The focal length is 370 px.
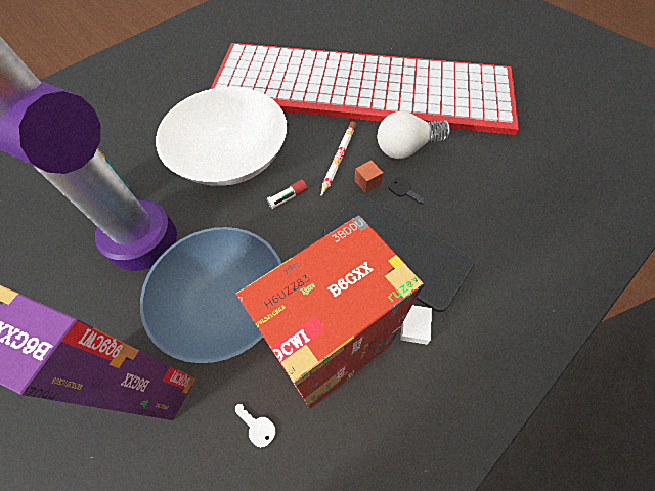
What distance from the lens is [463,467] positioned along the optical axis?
31.7cm

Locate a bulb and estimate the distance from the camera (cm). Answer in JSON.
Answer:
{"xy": [408, 134], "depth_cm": 43.8}

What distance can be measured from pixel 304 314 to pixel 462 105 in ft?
1.373

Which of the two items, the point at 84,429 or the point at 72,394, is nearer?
the point at 72,394

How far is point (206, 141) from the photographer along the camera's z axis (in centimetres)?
49.7

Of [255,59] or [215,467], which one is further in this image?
[255,59]

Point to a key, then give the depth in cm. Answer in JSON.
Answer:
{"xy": [403, 189], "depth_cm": 45.6}

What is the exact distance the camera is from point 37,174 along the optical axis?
0.482 m

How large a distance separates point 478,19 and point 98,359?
728mm

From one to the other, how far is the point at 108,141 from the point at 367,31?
44.3 cm

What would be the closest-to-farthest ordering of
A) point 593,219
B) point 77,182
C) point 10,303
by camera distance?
point 10,303 → point 77,182 → point 593,219

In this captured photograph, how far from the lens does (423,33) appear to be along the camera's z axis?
61.5 cm

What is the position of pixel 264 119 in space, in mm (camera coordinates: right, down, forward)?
(-84, -168, 490)

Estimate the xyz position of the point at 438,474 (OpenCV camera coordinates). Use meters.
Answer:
(0.095, 0.195, 0.315)

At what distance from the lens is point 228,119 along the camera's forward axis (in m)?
0.503

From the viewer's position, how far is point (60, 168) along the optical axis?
270 millimetres

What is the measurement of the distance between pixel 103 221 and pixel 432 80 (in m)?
0.460

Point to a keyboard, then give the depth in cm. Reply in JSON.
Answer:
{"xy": [375, 86], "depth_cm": 53.3}

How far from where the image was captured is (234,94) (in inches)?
19.27

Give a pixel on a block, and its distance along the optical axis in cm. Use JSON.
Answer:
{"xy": [417, 325], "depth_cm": 36.2}

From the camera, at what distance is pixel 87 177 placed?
0.998 ft
